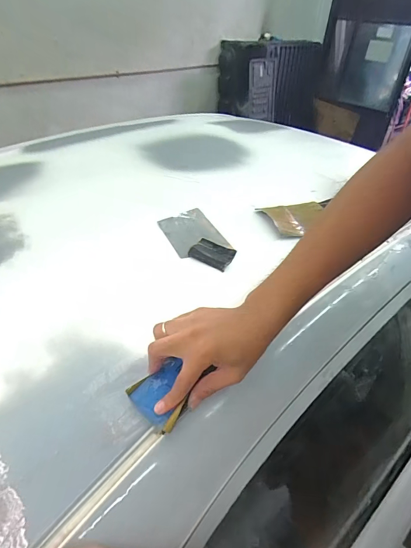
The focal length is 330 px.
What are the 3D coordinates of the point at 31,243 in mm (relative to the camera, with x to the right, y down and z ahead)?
(-311, -54, 589)

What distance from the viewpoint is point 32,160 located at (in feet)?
2.714

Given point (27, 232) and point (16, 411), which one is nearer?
point (16, 411)

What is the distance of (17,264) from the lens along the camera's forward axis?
0.555 m

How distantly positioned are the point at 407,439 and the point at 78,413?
722 millimetres

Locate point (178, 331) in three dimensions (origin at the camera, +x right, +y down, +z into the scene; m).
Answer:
(-0.031, 0.065, 0.374)

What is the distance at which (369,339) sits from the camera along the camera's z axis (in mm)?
540

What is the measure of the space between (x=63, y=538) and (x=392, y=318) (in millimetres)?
562

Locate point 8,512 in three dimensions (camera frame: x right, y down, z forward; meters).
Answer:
(-0.200, 0.241, 0.335)

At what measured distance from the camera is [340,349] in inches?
19.37

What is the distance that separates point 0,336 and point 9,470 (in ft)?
0.574

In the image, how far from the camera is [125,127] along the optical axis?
1121 mm

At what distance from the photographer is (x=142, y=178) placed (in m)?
0.844

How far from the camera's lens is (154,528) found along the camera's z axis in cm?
34.5

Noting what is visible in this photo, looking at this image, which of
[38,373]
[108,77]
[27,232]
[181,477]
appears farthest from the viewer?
[108,77]

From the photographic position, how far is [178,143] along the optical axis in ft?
3.152

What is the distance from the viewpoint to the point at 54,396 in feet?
1.300

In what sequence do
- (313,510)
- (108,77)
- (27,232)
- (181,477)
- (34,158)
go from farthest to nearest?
(108,77) > (34,158) > (313,510) > (27,232) > (181,477)

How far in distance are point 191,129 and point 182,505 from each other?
1050 millimetres

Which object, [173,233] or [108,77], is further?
[108,77]

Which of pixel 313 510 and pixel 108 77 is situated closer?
pixel 313 510

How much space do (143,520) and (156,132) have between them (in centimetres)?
104.6

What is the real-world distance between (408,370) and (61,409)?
689mm
